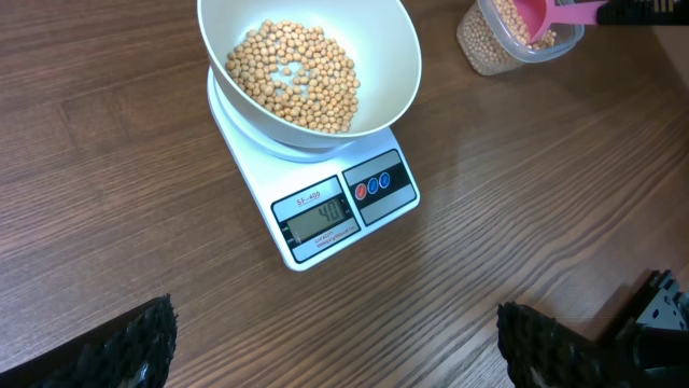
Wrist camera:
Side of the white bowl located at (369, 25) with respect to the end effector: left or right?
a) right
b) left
a)
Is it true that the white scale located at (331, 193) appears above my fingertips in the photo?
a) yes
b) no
a)
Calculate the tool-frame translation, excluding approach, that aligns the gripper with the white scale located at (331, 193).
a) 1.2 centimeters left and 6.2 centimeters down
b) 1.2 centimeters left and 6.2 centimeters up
a)
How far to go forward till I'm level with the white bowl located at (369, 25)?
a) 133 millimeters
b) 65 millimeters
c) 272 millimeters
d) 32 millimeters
c)
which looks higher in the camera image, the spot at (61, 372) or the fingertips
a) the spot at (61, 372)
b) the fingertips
b)
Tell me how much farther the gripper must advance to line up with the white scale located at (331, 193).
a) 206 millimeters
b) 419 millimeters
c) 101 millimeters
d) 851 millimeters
a)
